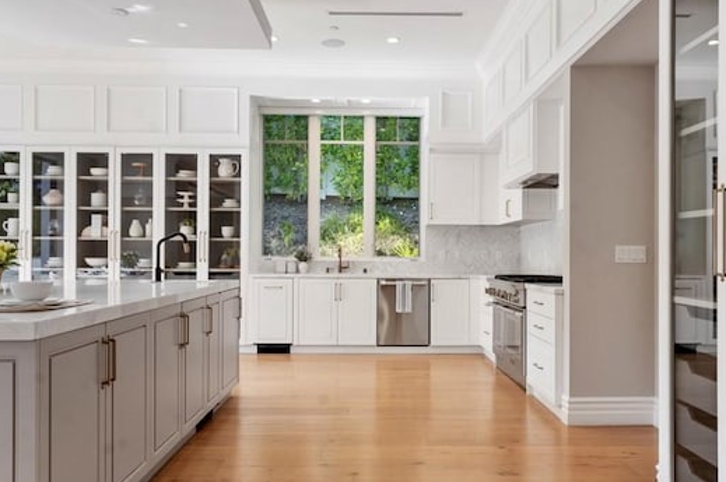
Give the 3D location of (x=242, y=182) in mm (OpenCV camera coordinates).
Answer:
(-1268, -622, 6135)

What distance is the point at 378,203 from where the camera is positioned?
22.6 ft

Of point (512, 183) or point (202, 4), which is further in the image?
point (512, 183)

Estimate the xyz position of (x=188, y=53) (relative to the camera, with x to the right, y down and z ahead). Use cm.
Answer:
(-177, -191, 591)

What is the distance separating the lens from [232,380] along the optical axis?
4099 mm

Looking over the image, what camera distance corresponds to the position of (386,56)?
5.87 metres

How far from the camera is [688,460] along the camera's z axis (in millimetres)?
2172

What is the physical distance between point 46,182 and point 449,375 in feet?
15.2

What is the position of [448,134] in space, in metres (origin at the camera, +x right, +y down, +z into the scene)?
(0.92, -1.14, 6.16)

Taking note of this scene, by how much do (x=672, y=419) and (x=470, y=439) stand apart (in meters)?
1.24

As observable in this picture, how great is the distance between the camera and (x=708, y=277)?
2.04m

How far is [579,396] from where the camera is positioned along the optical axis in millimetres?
3506

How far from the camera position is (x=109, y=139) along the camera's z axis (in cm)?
613

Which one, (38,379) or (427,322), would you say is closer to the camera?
(38,379)

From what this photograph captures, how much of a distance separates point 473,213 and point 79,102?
14.2 ft

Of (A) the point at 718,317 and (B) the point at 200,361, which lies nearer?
(A) the point at 718,317

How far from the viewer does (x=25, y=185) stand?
20.1ft

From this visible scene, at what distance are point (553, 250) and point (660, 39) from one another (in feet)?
10.2

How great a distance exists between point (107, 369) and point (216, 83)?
462cm

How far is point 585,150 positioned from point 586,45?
26.3 inches

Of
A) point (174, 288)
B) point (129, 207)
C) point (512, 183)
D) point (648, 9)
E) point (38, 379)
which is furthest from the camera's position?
point (129, 207)

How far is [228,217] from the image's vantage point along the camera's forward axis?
623 cm

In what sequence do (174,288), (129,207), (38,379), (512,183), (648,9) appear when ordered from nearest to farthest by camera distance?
1. (38,379)
2. (648,9)
3. (174,288)
4. (512,183)
5. (129,207)
